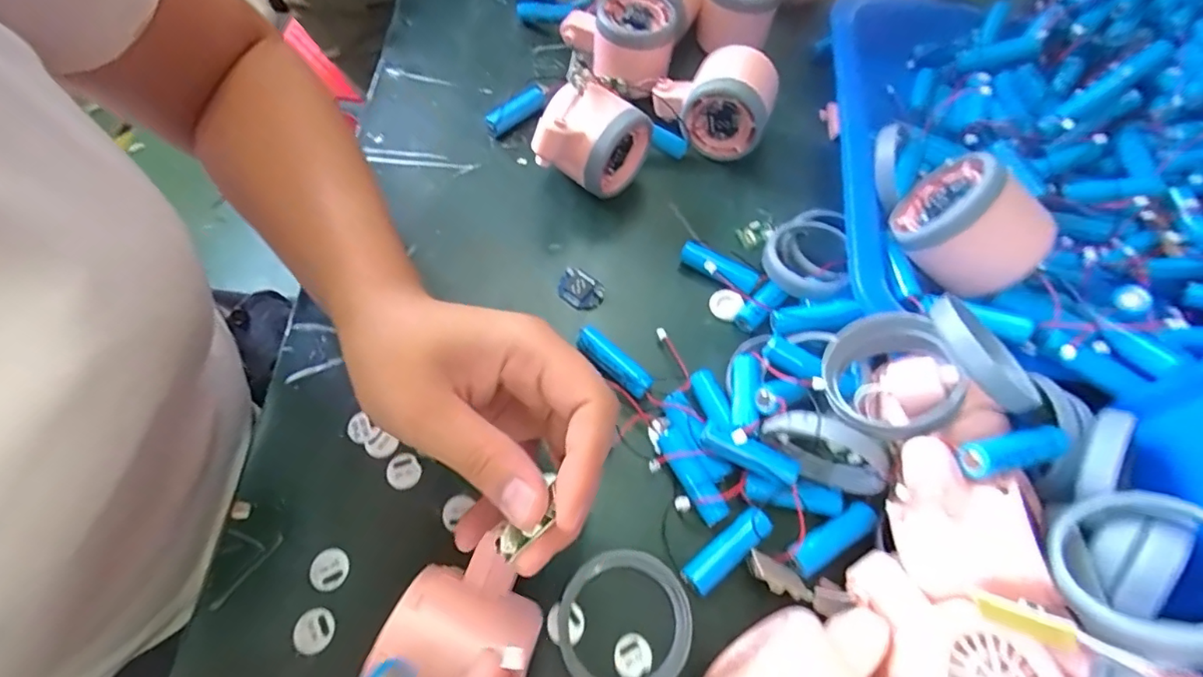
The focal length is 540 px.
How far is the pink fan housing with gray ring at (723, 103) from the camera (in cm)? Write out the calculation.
Edge pixels: (652, 98), (776, 98)
Real size: about 8.7 cm
Apparent size = 776 - 652 = 124 px
Distance from the camera = focal length * real size / apparent size = 540 * 8.7 / 124 = 37.9 cm
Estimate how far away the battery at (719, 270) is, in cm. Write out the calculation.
Edge pixels: (681, 249), (756, 285)
Real size: about 5.2 cm
Apparent size = sqrt((756 - 681)^2 + (285 - 249)^2) = 83 px
Distance from the camera = focal length * real size / apparent size = 540 * 5.2 / 83 = 33.8 cm
